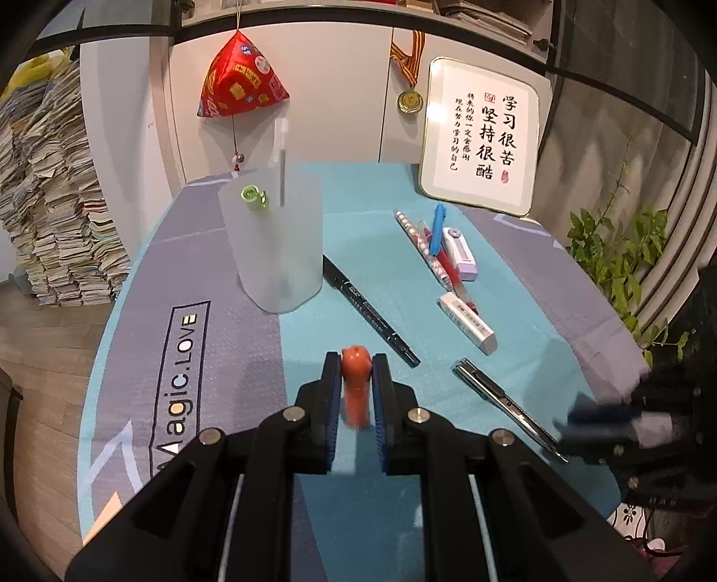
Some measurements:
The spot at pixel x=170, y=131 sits 46.1 centimeters from the camera.
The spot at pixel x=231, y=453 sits 6.4 centimeters from the camera.
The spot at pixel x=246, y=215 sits 15.1 centimeters from the camera.
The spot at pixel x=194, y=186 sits 37.8 centimeters from the camera.
